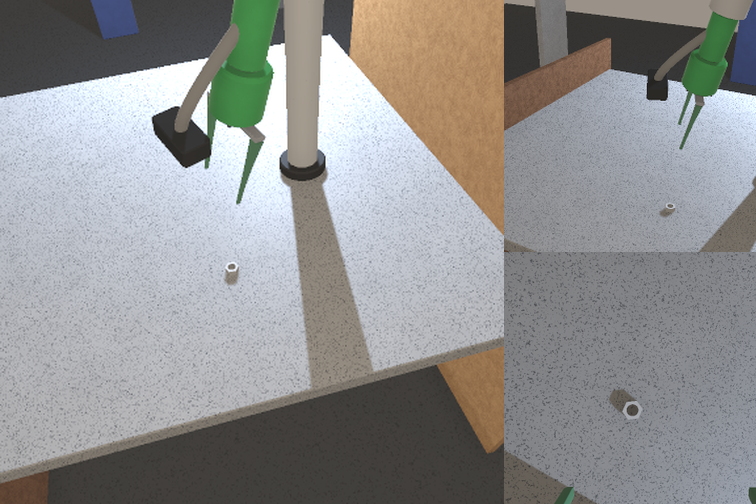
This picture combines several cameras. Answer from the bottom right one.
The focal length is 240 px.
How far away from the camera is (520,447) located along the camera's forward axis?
270mm

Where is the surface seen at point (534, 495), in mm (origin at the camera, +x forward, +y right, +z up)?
(273, -99, -123)

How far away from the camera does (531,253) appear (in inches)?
10.42

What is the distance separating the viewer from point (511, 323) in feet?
0.872

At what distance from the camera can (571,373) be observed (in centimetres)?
27.1

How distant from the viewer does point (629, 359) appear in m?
0.275

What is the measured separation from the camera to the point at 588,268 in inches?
10.60

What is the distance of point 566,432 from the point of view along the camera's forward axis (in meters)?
0.273

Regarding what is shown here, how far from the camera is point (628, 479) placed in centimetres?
28.0

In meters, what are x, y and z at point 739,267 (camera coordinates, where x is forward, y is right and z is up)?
(0.281, 0.133, 0.134)

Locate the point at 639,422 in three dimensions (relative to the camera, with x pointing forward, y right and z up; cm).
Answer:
(27.8, 1.1, -5.1)

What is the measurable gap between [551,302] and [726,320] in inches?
7.89

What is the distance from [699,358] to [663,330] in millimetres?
55

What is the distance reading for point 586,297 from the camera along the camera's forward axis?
0.270m
